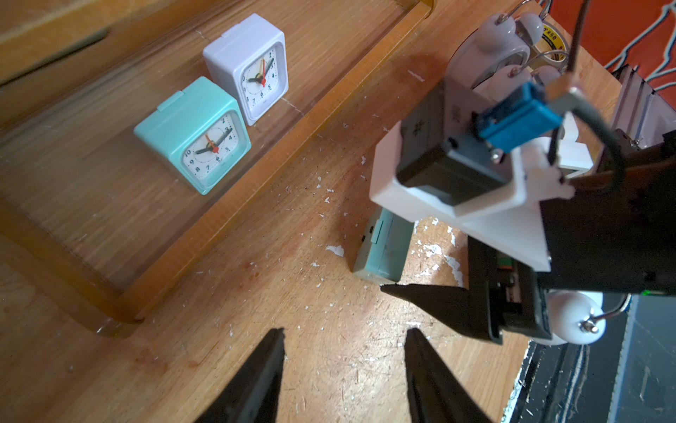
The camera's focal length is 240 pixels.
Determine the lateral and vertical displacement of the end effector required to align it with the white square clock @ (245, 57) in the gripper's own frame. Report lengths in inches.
Left 2.9 inches, then up 3.9 inches.
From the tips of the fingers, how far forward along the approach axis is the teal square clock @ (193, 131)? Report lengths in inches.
3.8 inches.
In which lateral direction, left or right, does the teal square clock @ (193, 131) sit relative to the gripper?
Left.
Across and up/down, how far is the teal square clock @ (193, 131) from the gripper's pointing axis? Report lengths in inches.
Left 3.8 inches, then up 2.3 inches.
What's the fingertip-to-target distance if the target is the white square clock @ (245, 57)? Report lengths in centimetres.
19.1 centimetres.
